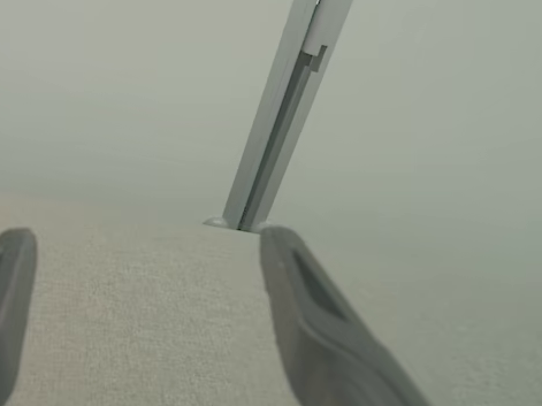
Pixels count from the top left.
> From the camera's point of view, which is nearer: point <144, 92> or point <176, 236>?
point <176, 236>
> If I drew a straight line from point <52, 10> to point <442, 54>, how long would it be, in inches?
19.5 inches
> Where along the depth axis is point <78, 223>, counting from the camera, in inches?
15.9 inches
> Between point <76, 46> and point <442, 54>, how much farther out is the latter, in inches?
5.6 inches
